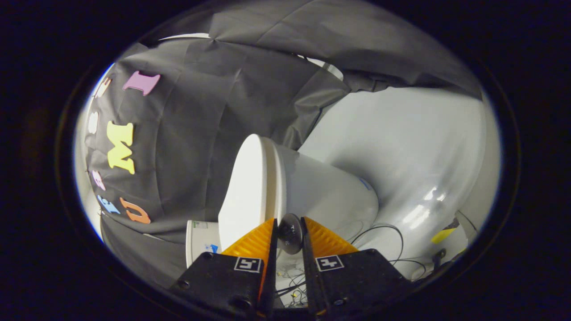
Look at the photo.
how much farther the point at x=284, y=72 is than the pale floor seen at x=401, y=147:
12 inches
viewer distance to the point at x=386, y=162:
17 inches
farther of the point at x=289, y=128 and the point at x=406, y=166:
The point at x=289, y=128
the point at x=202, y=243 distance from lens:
15 inches
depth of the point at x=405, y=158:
15 inches
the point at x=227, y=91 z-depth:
27 inches
